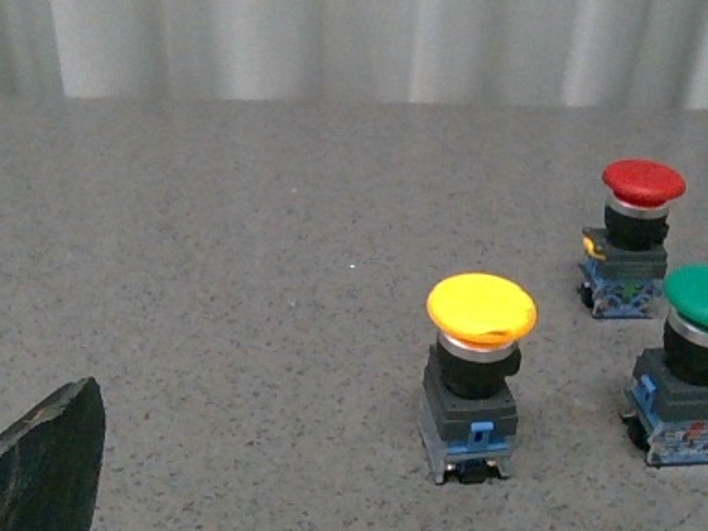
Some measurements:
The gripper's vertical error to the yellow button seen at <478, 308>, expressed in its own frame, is 3.2 inches down.
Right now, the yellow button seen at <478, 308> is 6.3 inches from the gripper tips.
